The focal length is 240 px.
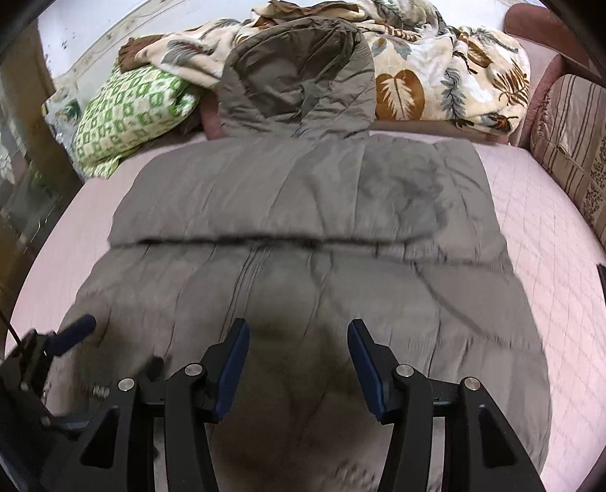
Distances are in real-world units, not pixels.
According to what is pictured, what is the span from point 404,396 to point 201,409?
0.066 meters

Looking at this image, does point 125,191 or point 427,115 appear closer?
point 427,115

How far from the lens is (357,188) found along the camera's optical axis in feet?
0.665

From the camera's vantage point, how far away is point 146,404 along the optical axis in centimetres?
5.4

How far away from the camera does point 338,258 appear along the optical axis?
200mm

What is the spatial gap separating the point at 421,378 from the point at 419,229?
0.467 feet

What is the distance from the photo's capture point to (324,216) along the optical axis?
7.71 inches

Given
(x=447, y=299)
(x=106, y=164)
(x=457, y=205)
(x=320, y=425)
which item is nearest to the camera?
(x=320, y=425)

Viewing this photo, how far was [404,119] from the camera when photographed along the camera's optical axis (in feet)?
1.328

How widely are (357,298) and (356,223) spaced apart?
0.196 ft

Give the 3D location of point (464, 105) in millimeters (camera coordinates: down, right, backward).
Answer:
(-288, 324, -334)

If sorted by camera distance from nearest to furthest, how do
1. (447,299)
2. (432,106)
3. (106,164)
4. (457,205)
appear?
(447,299) < (457,205) < (432,106) < (106,164)

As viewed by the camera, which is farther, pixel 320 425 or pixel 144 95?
pixel 144 95

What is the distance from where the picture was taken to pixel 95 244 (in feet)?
1.049

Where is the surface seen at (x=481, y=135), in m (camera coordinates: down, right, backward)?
(-0.259, 0.403, -0.383)

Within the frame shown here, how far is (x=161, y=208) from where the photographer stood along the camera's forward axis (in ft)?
0.750

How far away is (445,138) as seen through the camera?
16.10 inches

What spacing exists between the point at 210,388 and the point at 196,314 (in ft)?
0.428

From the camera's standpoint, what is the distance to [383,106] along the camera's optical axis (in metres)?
0.398

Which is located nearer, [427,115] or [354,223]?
[354,223]

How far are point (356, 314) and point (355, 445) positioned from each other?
0.092m

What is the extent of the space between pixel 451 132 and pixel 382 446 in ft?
1.807

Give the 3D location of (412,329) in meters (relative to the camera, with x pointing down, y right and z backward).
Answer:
(0.058, 0.077, -0.148)
